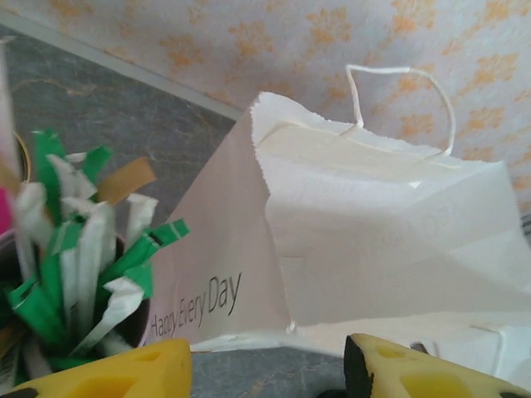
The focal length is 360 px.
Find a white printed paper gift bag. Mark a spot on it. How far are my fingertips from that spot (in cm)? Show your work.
Where the fingertips would meet: at (266, 353), depth ≈ 9.4 cm
White printed paper gift bag: at (387, 237), depth ≈ 34.4 cm
Ahead = object depth − fingertip depth = 34.4 − 9.4 = 25.0 cm
Right of the fingertips ≈ 11.9 cm
Down from the fingertips ≈ -1.8 cm
Total distance = √(ahead² + right² + down²) = √(25.0² + 11.9² + (-1.8)²) = 27.7 cm
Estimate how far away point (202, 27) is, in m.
0.44
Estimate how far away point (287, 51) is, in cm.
45.8
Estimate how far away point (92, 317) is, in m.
0.23
